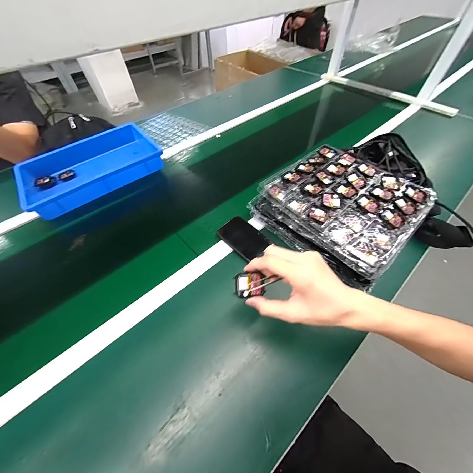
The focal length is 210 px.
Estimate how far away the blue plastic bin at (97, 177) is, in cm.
64.3
